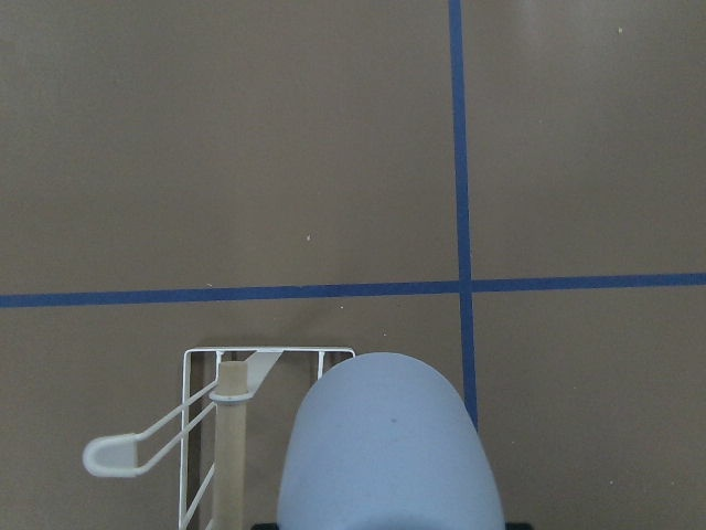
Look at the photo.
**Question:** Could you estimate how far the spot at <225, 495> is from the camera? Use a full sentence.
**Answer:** The z-distance from the camera to the spot at <225, 495> is 23.2 cm.

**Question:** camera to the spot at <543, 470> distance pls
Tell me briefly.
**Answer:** The camera depth at the spot at <543, 470> is 41.1 cm.

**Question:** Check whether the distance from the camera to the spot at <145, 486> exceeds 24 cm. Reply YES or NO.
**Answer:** YES

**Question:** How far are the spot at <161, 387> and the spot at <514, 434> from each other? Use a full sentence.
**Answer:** Measured point to point, the spot at <161, 387> and the spot at <514, 434> are 28.5 cm apart.

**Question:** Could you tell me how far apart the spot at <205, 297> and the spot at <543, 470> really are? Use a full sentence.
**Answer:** The estimated distance from the spot at <543, 470> to the spot at <205, 297> is 30.4 cm.

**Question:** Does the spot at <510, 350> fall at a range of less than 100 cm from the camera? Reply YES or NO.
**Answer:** YES

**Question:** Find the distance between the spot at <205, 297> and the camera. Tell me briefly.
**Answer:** The depth of the spot at <205, 297> is 41.0 cm.

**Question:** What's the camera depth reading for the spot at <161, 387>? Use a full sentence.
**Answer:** The estimated depth of the spot at <161, 387> from the camera is 40.6 cm.

